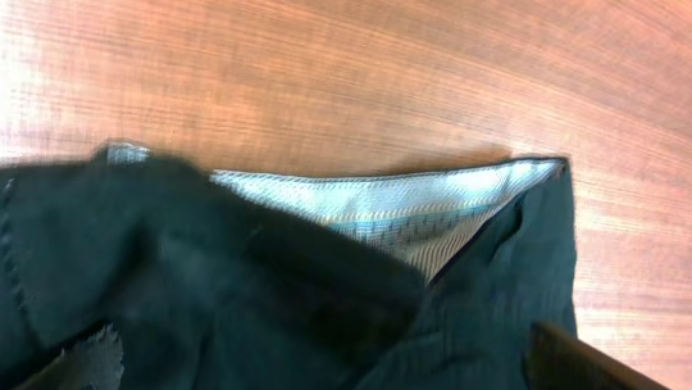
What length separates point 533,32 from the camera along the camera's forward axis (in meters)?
0.24

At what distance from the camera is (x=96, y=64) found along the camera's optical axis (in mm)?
152

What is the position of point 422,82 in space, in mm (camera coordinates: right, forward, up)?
(39, 215, 57)

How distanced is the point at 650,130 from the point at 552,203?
0.11 m

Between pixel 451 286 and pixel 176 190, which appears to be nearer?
pixel 176 190

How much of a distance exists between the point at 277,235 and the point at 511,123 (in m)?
0.15

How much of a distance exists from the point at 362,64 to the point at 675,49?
10.04 inches

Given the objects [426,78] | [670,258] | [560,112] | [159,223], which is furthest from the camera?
[670,258]

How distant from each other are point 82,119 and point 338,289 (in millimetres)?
127

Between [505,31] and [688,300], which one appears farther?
[688,300]

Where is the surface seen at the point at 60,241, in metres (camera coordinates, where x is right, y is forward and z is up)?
(-0.105, 0.147, -0.017)

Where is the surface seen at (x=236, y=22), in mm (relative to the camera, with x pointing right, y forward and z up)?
(-46, 173, 73)

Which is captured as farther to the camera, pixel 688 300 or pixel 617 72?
pixel 688 300

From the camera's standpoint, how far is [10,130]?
0.466ft

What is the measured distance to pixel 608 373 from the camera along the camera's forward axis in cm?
7.1

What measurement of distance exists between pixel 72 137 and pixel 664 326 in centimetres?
40.1

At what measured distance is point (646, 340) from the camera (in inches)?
12.34

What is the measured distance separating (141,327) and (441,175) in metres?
0.16

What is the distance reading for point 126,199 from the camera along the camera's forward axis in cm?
15.4

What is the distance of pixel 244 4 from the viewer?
0.17m

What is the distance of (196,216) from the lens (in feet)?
0.54

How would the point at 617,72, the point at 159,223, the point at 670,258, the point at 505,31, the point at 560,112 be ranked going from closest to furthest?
1. the point at 159,223
2. the point at 505,31
3. the point at 560,112
4. the point at 617,72
5. the point at 670,258

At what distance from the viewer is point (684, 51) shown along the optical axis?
1.018 feet
